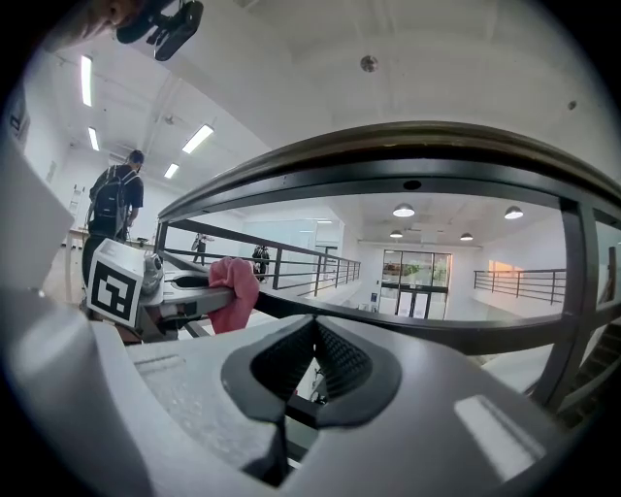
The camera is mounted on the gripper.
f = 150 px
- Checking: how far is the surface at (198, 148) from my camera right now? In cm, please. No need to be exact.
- Around 272 centimeters.
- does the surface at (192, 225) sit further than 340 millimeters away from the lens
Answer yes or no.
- yes
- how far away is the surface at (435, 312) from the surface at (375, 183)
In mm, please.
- 8210 millimeters or so.
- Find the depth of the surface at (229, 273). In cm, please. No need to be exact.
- 19 centimeters.
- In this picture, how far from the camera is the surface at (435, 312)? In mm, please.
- I'd estimate 5370 millimeters.
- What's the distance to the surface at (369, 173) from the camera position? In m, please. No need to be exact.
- The camera is 0.14 meters from the surface at (369, 173).
